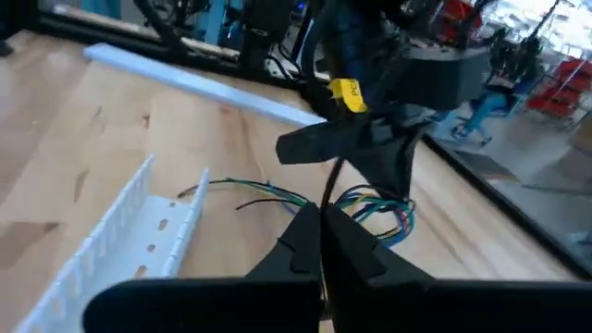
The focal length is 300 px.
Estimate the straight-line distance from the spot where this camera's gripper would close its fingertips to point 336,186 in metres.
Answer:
0.282

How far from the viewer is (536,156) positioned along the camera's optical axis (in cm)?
357.4

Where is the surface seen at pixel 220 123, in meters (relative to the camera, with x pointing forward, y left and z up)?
(0.418, 0.106, 0.060)

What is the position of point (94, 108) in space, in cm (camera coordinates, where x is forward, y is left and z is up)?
(34.5, 23.4, 6.7)

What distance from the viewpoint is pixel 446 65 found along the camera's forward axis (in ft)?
0.629

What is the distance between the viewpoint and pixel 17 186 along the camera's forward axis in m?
0.230

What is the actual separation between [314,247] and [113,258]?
7.72 inches

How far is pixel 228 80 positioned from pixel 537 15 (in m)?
3.989

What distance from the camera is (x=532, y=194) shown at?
291.7 cm

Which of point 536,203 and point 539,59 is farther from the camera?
point 539,59

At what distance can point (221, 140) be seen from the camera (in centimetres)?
38.3

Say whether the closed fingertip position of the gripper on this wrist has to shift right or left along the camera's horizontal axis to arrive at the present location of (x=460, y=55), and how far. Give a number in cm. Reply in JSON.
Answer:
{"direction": "right", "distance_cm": 9.5}

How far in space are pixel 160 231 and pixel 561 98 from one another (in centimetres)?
474.0

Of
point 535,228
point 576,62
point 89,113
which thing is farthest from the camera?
point 576,62

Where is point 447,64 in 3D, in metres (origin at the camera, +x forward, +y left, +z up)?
(0.191, -0.097, 0.066)

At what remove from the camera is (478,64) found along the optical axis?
201 mm

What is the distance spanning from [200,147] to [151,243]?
0.489ft

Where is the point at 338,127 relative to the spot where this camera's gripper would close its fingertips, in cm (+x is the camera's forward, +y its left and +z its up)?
(9.2, -1.7, 4.5)

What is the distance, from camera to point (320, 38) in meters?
0.238

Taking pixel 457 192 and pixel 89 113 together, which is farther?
pixel 457 192

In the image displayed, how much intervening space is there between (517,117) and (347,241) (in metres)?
4.788

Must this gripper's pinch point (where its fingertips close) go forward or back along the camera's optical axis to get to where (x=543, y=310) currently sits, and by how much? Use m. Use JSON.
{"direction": "back", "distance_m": 0.072}

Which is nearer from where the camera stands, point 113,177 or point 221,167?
point 113,177

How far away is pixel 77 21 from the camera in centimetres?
50.0

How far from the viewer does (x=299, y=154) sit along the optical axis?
0.684ft

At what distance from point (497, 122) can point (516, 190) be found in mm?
1440

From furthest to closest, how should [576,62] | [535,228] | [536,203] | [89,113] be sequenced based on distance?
1. [576,62]
2. [536,203]
3. [535,228]
4. [89,113]
